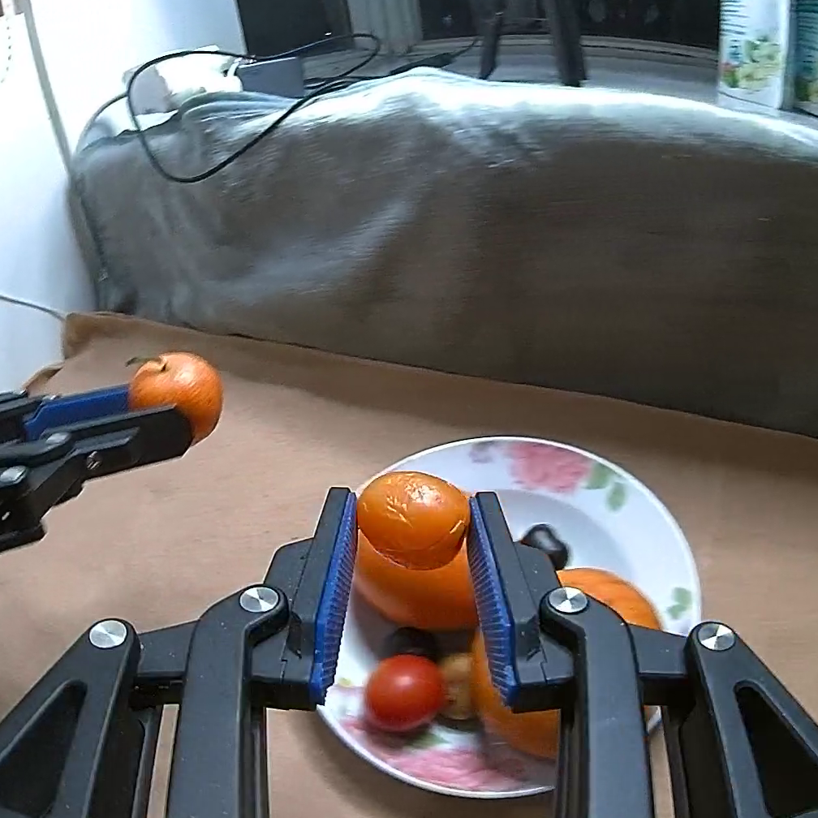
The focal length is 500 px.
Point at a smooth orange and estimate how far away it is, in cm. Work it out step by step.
Position in the image: (413, 516)
Endpoints: (359, 496), (463, 540)
Size in pixels = √((463 - 359)² + (540 - 496)²) = 113 px
True size ≈ 2.7 cm
Depth = focal length × true size / size in pixels = 500 × 2.7 / 113 = 11.9 cm
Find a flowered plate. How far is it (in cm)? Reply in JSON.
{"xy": [612, 523], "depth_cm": 22.3}
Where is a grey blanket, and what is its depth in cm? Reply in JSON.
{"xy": [797, 274], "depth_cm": 19.0}
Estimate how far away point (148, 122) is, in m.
0.388
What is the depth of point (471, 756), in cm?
15.0
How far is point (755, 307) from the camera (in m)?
0.212
